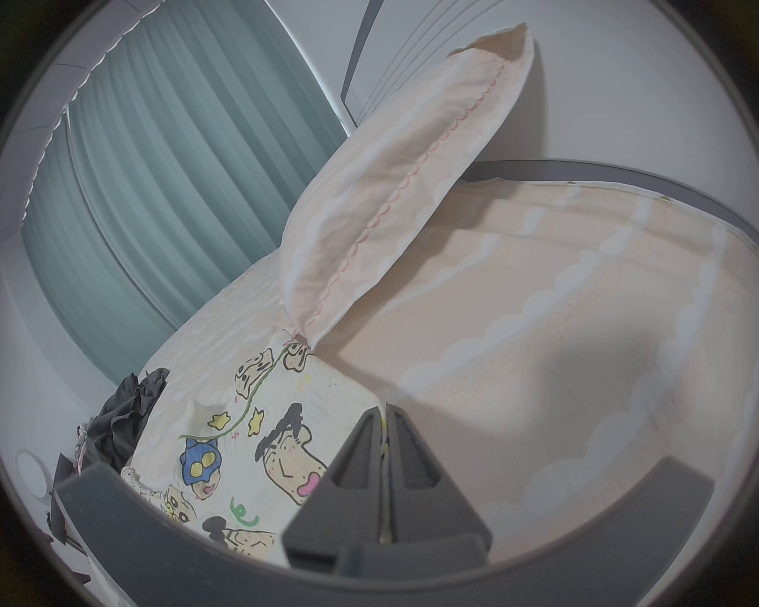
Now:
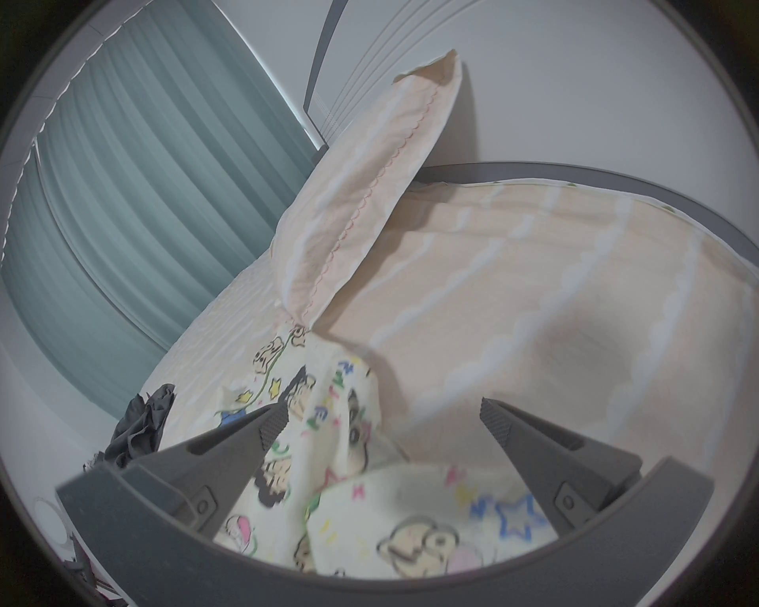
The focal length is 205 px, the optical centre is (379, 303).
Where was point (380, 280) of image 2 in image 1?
[419, 290]
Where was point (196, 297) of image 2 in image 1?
[211, 279]
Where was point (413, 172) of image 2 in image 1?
[475, 151]
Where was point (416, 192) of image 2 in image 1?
[464, 186]
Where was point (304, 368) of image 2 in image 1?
[297, 408]
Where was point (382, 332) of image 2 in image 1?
[419, 373]
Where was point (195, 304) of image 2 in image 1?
[210, 286]
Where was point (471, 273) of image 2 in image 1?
[560, 298]
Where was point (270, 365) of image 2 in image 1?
[254, 388]
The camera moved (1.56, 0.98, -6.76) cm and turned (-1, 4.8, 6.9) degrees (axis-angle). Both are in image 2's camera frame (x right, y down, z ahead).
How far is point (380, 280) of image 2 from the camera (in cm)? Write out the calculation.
In image 1: (419, 290)
Lens distortion: small
With the camera's turn undone = (419, 290) rotated by (1, -4.8, -6.9) degrees = (399, 283)
Disparity in x = 399 - 380 = 19 px
Pixels from centre = 399 - 379 = 20 px
Depth = (focal length · move right - pixels from centre · move ahead) / disparity = (205 · 1.56 - 20 · (-6.76)) / 19 = (319.8 - (-135.2)) / 19 = 455 / 19 = 23.9 cm
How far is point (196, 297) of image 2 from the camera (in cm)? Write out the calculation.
In image 1: (211, 279)
Lens distortion: too large to triangulate
Depth by eye ≈ 108.5 cm
